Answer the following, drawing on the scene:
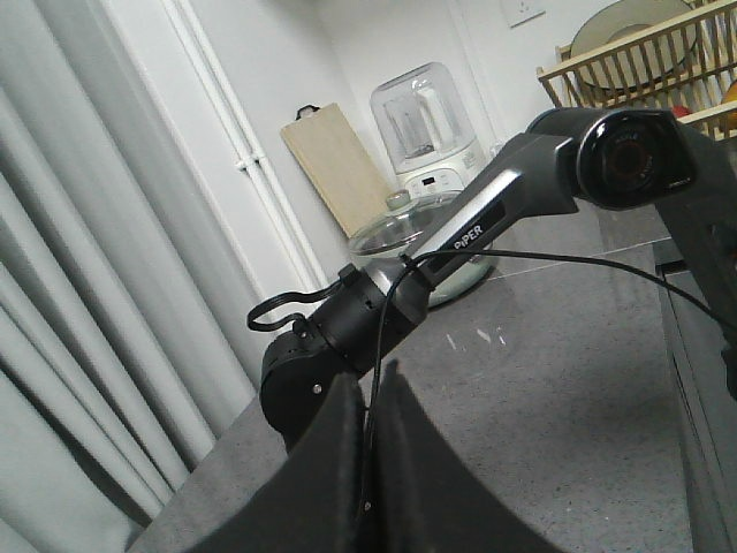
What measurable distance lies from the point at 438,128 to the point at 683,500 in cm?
90.4

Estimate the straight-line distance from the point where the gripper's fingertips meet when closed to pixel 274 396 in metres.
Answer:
0.266

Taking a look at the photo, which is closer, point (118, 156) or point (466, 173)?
point (118, 156)

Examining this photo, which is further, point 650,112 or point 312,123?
point 312,123

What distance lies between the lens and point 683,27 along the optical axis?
94.8 cm

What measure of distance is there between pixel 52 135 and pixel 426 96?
709 millimetres

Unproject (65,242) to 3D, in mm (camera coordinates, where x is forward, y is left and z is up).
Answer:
(729, 387, 14)

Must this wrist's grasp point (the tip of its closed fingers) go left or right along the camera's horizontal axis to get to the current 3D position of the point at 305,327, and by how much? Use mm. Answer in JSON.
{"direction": "left", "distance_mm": 44}

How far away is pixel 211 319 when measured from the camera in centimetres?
89.4

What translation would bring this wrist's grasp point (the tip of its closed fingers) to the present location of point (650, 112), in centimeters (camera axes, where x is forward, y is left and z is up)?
(21.4, -16.2, 11.5)

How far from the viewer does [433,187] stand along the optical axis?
4.015ft

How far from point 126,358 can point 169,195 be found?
26.3cm

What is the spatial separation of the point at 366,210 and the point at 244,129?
14.03 inches

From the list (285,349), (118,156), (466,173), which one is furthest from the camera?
(466,173)

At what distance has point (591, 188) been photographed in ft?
1.119

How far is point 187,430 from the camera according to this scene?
82.0 centimetres

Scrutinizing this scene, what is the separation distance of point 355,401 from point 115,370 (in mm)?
740

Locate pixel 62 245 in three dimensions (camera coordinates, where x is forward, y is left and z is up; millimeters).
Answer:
(732, 392, 10)

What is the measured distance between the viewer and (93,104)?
2.697 feet

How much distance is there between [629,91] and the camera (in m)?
1.068

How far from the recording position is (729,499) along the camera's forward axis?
44.8 centimetres

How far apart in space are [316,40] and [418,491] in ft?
4.559

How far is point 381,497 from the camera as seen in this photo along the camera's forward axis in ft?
0.303

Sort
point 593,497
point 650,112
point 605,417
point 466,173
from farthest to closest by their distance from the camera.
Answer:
1. point 466,173
2. point 605,417
3. point 593,497
4. point 650,112

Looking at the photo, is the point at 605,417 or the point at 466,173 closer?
the point at 605,417

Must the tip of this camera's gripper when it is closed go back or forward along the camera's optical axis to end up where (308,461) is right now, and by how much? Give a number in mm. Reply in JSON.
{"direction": "back", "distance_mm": 37}

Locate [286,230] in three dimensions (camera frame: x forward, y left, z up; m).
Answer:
(1.082, 0.158, 0.043)
